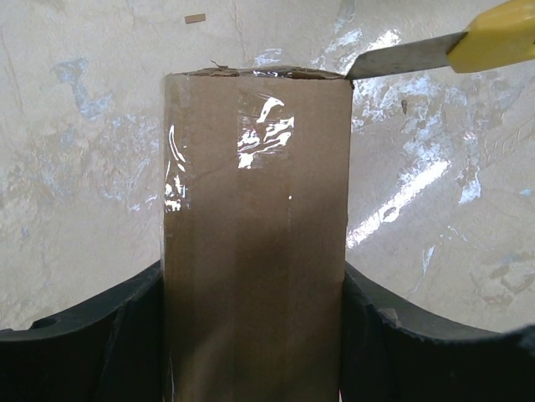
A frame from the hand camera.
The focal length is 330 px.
nearest fingertip candidate the yellow utility knife at (498,39) vs the taped box at (255,146) ... the taped box
